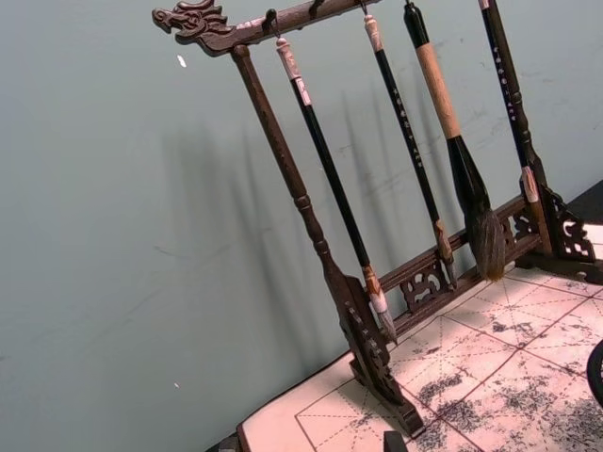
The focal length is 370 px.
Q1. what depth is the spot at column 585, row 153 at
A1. 662 millimeters

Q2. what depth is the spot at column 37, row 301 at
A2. 404 millimeters

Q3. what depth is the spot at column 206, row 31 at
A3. 311 millimeters

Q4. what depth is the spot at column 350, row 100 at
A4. 498 millimeters

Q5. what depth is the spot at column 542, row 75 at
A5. 605 millimeters

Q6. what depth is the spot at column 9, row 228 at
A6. 390 millimeters

